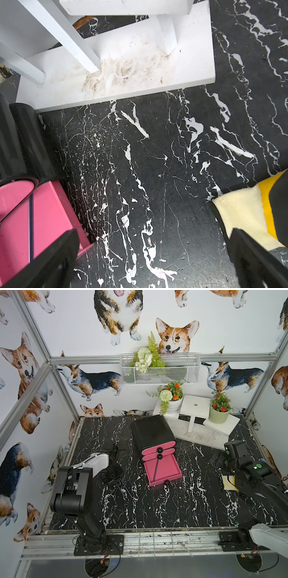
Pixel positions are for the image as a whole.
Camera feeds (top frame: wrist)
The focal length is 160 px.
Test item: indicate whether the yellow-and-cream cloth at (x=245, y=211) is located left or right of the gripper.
Right.
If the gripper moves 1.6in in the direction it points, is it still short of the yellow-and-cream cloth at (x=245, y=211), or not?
Yep.
